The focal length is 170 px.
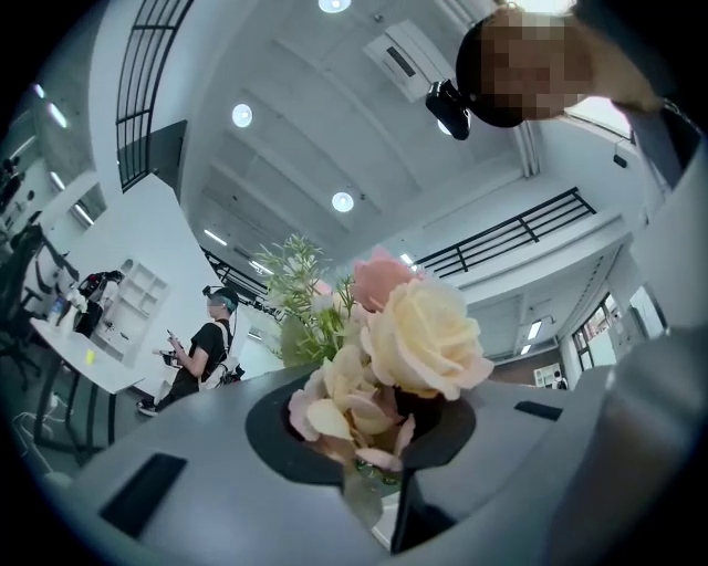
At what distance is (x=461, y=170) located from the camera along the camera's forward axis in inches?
144.06

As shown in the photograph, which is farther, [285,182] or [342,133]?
[285,182]

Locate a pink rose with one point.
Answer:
[379,276]

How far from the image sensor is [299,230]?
630.8 centimetres

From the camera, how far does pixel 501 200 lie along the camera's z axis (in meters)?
2.854

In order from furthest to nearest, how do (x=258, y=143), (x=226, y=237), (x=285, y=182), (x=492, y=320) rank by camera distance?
(x=226, y=237) → (x=285, y=182) → (x=258, y=143) → (x=492, y=320)

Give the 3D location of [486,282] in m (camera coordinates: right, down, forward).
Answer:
(1.943, 0.059, 2.094)

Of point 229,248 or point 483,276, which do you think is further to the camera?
point 229,248

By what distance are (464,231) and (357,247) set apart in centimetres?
328.1

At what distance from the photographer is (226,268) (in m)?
4.516

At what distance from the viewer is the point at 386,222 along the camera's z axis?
16.584ft

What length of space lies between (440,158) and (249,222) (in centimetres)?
701.1

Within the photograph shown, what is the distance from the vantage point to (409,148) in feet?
11.651

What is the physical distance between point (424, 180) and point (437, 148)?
3.133 feet

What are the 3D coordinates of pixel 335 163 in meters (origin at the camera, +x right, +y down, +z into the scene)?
(-0.534, -3.309, 4.211)

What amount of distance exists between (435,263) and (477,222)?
4.889 feet

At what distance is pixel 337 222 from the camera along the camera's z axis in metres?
5.989

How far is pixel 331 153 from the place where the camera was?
13.071ft
